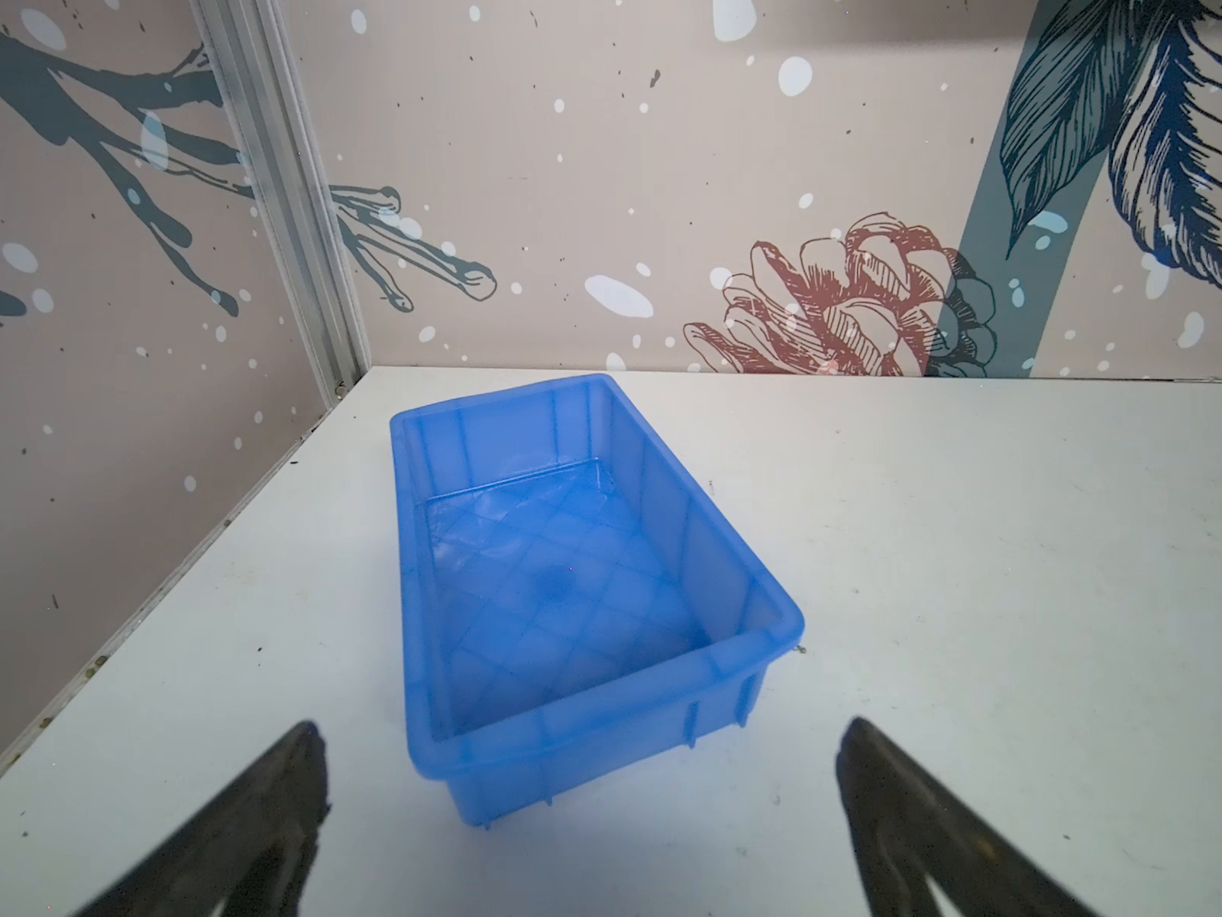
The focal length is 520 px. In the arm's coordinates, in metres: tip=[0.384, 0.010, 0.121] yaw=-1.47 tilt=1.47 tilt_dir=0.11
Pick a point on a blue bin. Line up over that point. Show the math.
Blue bin: pixel (601, 715)
Where the gripper would land: below the picture
Error right in the picture ≈ 0.007 m
Error up in the picture ≈ 0.039 m
Picture right, in the arm's axes = (cos(yaw), sin(yaw)) = (cos(-1.47), sin(-1.47)) = (0.101, -0.995)
Picture up, in the arm's axes = (-sin(yaw), cos(yaw)) = (0.995, 0.101)
Move = error right × picture right + error up × picture up = 0.007 × (0.101, -0.995) + 0.039 × (0.995, 0.101) = (0.040, -0.003) m
Target = tip + move = (0.384, 0.010) + (0.040, -0.003) = (0.424, 0.007) m
Distance to move = √(0.040² + (-0.003)²) = 0.040 m
Lined up to begin with (within 0.02 m)? 0.040 ≥ 0.02, so no
